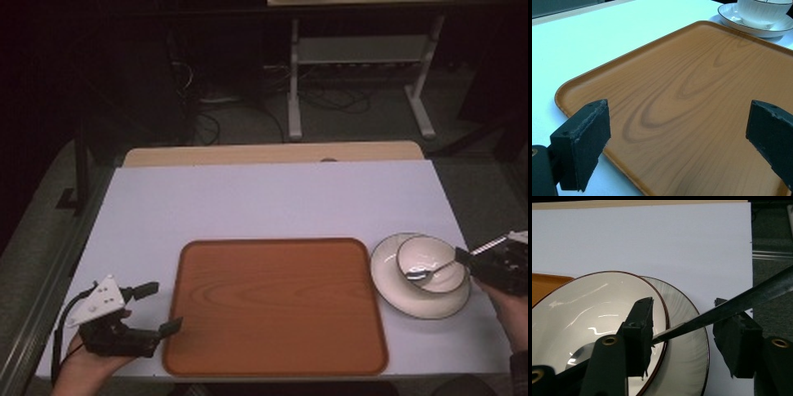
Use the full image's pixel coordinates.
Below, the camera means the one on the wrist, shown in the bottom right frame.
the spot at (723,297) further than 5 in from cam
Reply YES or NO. YES
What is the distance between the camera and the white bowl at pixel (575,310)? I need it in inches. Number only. 6.1
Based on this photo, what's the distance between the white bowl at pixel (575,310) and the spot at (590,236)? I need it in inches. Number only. 9.5
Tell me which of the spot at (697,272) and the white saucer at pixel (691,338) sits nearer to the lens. white saucer at pixel (691,338)
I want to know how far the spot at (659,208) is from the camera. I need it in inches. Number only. 14.7
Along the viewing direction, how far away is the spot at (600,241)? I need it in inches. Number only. 12.9
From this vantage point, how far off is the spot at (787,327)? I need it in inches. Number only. 35.5
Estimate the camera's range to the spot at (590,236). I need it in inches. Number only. 13.7
